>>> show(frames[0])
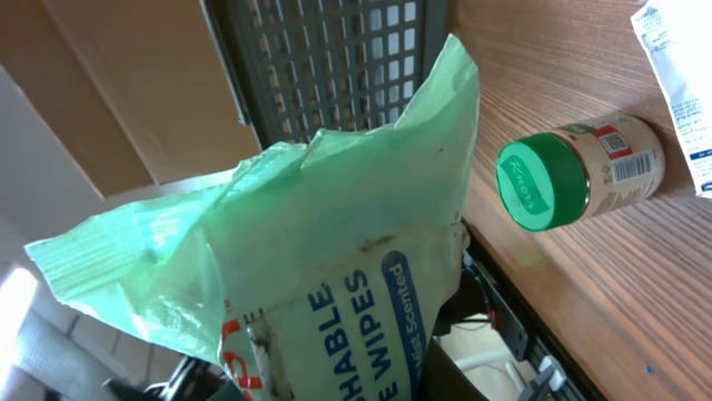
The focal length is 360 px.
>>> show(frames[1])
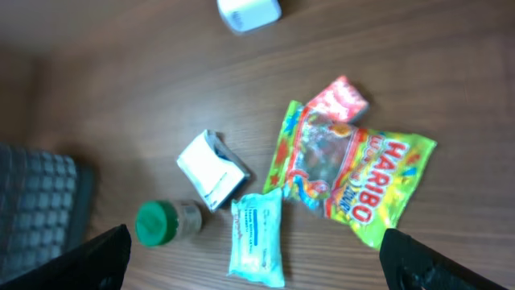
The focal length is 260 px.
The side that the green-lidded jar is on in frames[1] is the left.
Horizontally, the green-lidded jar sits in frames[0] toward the right.
